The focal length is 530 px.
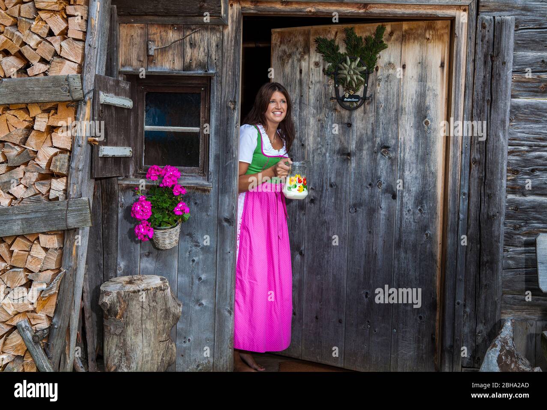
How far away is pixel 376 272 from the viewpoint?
3.82 m

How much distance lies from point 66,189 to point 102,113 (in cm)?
49

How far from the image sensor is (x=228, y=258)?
140 inches

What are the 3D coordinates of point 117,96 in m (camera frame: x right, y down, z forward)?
(-0.96, -0.67, 3.27)

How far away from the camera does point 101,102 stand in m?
3.05

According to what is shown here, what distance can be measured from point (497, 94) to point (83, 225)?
8.68 ft

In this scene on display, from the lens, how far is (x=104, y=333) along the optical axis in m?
3.23

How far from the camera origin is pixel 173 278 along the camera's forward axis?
3593 mm

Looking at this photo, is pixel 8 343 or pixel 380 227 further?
pixel 380 227

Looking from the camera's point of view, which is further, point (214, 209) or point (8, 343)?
point (214, 209)

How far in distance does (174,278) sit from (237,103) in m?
1.25

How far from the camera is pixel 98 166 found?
3113 millimetres

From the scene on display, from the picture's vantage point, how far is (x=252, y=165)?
12.3 ft

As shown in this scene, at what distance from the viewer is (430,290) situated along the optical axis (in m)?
3.72

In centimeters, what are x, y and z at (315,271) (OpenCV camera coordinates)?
(32, 50, 401)

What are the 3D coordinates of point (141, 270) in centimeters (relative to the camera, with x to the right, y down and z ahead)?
(-90, 44, 360)

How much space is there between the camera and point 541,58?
3.34m

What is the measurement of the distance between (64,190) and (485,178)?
8.44ft

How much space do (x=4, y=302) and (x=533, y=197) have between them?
10.7ft
